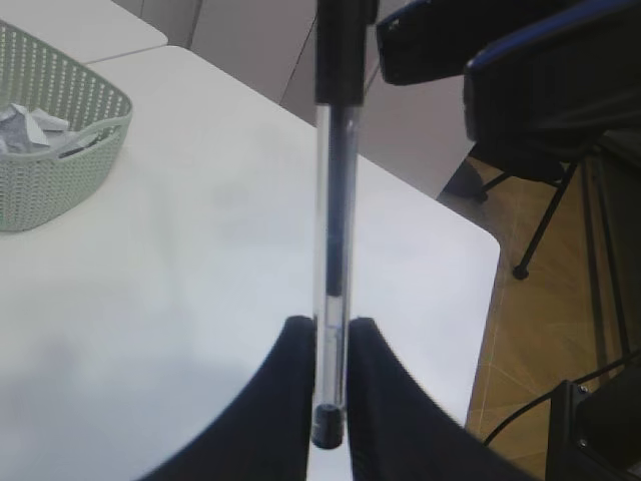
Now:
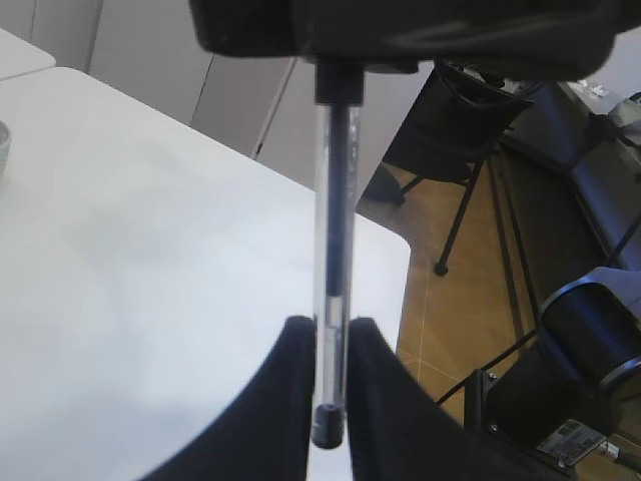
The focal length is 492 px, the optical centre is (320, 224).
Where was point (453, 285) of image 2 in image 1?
[532, 289]
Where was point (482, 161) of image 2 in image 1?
[576, 163]
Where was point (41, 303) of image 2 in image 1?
[151, 266]
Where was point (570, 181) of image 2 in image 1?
out of view
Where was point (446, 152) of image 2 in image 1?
[539, 150]
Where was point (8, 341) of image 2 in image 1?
[122, 298]
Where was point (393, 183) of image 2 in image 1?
[476, 179]
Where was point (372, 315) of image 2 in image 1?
[457, 312]
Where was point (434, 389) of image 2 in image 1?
[504, 397]
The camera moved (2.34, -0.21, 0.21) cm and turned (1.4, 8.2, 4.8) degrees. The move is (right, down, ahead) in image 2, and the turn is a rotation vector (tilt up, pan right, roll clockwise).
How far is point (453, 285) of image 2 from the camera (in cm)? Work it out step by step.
Same point in image 1: (532, 289)
Lens distortion: small
With the camera's turn undone = (532, 289) rotated by (-1.4, -8.2, -4.8) degrees = (458, 283)
Shift in x = 458 − 453 = 5 px, too small to triangulate
Estimated depth ≈ 231.7 cm
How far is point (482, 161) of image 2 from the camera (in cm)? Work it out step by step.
Same point in image 1: (576, 163)
Lens distortion: small
With the camera's turn undone = (576, 163) rotated by (-1.4, -8.2, -4.8) degrees = (487, 161)
Shift in x = 487 − 482 = 5 px, too small to triangulate
Estimated depth ≈ 213.6 cm
